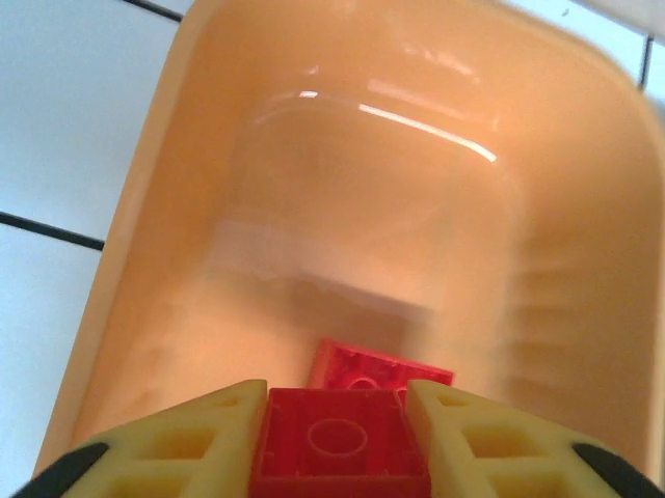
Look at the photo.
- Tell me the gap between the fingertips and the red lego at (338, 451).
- Looks like 1.7 cm.
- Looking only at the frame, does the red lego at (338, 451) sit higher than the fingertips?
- No.
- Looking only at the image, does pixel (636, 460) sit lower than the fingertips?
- Yes.
